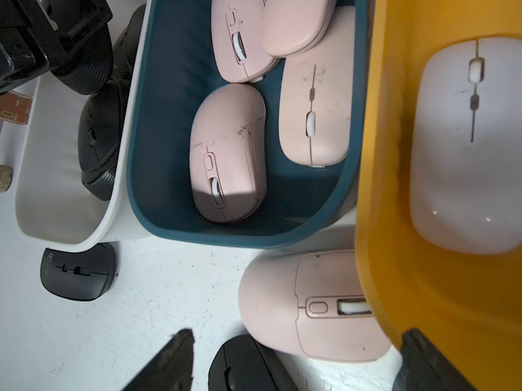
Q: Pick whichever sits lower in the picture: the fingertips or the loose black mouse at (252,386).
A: The loose black mouse at (252,386).
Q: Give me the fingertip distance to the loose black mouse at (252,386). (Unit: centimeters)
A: Roughly 10.4 cm.
